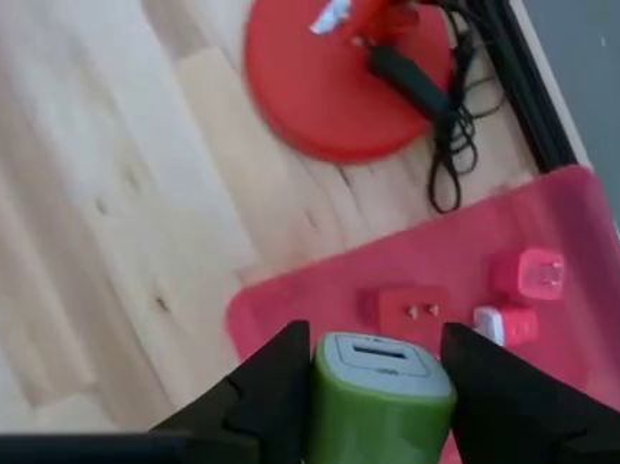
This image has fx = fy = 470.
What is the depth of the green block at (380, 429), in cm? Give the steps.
Real size ~ 2.4 cm
Edges: (311, 421), (446, 438)
Size in the image = sqrt((446 - 311)**2 + (438 - 421)**2) = 136 px
Distance from the camera = focal length * real size / size in the image = 470 * 2.4 / 136 = 8.3 cm
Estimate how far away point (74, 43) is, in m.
0.310
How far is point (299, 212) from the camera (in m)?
0.333
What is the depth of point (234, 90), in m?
0.327
